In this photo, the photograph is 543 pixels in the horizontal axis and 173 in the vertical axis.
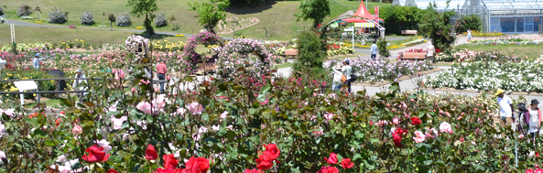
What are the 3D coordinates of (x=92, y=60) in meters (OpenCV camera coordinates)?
(-7.15, -1.04, 23.42)

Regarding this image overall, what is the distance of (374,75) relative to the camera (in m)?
18.4

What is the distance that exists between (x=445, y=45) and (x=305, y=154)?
74.4 ft

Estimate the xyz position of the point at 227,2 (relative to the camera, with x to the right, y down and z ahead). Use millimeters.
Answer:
(-3325, -6479, 43513)

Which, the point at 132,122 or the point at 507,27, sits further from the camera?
the point at 507,27

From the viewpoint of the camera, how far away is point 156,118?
3.05 meters

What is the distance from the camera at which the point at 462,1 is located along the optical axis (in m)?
48.9

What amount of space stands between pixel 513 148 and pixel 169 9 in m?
48.8

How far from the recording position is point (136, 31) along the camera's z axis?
43.2 metres

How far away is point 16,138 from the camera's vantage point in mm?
3624

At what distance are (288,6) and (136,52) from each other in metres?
51.2

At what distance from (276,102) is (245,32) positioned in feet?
142

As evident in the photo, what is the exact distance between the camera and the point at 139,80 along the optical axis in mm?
3000

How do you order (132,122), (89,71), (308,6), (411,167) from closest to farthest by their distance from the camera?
(132,122)
(411,167)
(89,71)
(308,6)

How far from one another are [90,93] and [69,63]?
21.7m

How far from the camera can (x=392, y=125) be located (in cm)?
363

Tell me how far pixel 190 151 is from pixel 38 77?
1455 centimetres

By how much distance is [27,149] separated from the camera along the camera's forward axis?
3706 millimetres

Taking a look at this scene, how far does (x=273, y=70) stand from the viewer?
4689 millimetres

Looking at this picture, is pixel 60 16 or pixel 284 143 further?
pixel 60 16

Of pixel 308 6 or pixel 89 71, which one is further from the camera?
pixel 308 6

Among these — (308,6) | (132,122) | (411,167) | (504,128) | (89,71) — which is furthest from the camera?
(308,6)

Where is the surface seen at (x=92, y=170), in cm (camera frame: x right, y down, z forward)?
(-84, 40, 276)
